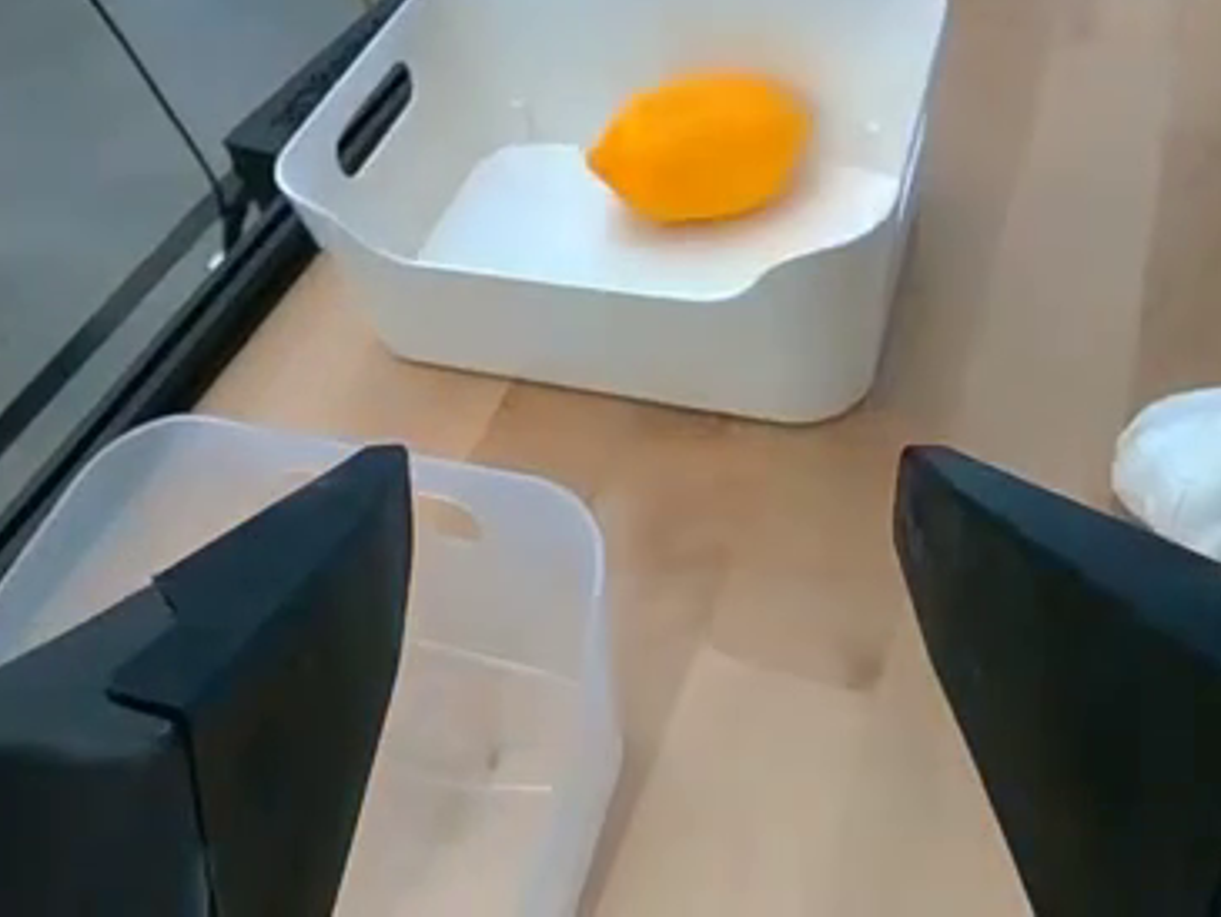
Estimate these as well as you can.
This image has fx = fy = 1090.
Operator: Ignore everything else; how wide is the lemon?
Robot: Roughly 5.4 cm
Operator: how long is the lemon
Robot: Roughly 8.2 cm
